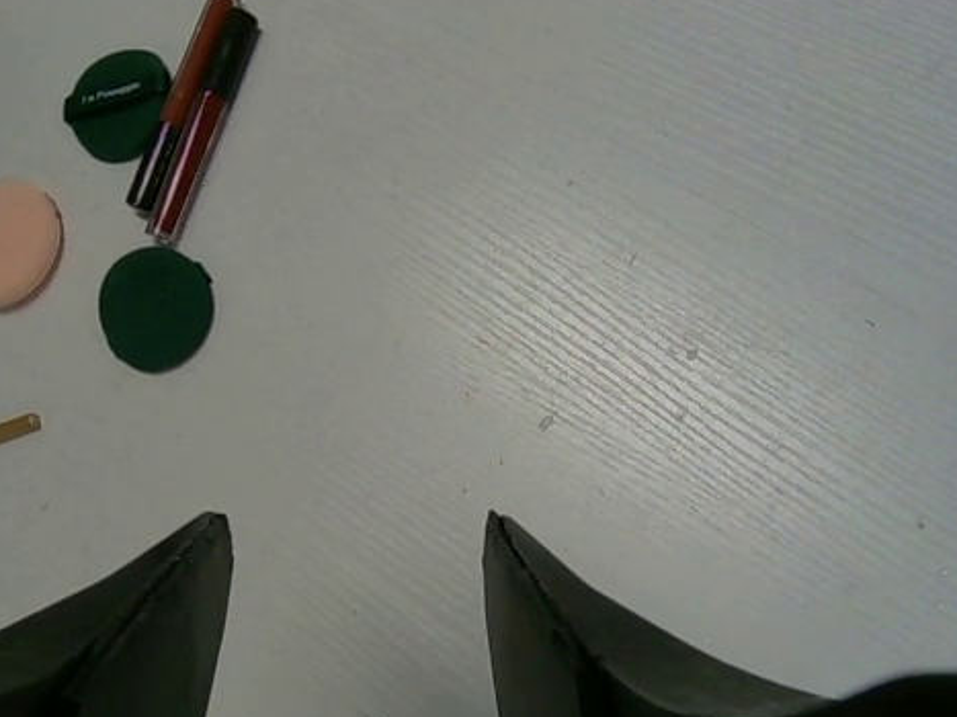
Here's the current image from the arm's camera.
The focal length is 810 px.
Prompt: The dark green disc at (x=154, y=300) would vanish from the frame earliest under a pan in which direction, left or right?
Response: right

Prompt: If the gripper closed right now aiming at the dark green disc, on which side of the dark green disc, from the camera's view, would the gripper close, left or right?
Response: right

